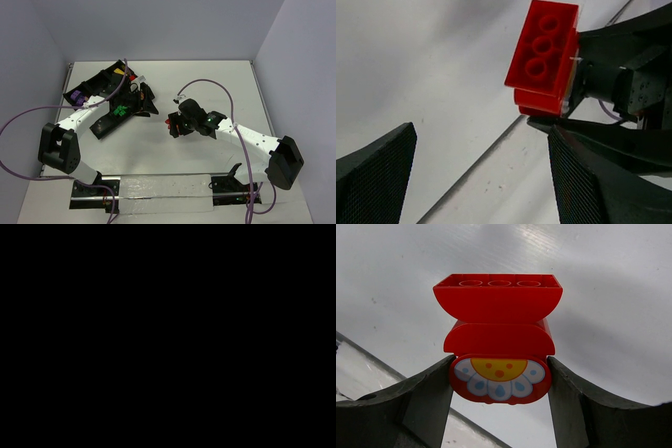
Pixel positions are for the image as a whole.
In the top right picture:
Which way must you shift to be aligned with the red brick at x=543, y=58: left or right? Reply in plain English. With respect to the fingers, the red brick at x=543, y=58 is located on the right.
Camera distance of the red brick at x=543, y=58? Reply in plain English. The red brick at x=543, y=58 appears at a camera distance of 0.203 m.
